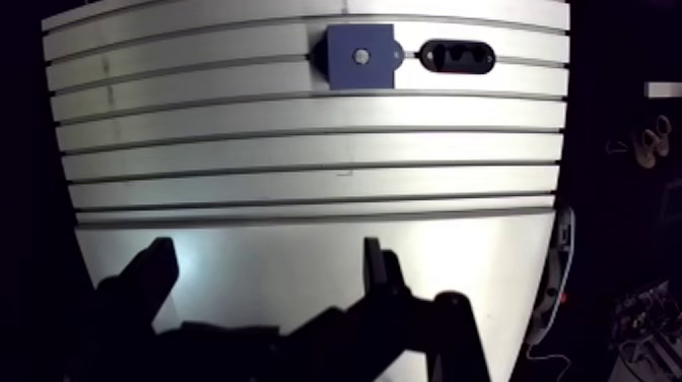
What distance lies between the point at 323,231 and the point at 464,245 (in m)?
0.217

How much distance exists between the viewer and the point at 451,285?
601 mm

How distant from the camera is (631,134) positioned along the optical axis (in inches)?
57.49

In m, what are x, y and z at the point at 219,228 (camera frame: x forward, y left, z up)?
(0.551, 0.171, -0.039)

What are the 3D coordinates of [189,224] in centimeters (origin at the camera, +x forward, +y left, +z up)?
(55.2, 22.1, -3.4)

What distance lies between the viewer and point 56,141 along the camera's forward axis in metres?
0.544

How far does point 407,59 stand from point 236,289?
0.424 metres

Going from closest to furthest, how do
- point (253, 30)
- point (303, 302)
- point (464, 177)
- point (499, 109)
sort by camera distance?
point (253, 30) < point (499, 109) < point (464, 177) < point (303, 302)

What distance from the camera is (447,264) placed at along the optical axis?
58.5 centimetres

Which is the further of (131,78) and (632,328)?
(632,328)

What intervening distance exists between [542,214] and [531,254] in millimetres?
72

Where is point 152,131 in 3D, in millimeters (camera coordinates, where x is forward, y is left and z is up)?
(506, 263, 100)

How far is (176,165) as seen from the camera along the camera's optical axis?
526 mm

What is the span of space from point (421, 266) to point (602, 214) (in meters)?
1.602

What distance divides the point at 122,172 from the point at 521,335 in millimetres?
751

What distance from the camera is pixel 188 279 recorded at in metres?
0.589

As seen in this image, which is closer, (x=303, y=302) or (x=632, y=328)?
(x=303, y=302)

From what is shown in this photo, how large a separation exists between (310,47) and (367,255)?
38.9 cm

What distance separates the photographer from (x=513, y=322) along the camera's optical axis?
2.084ft

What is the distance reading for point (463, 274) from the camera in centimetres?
59.9

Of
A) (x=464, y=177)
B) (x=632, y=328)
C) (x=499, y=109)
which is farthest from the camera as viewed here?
(x=632, y=328)

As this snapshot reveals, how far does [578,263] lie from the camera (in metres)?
1.735

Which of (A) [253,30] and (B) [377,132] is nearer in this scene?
(A) [253,30]
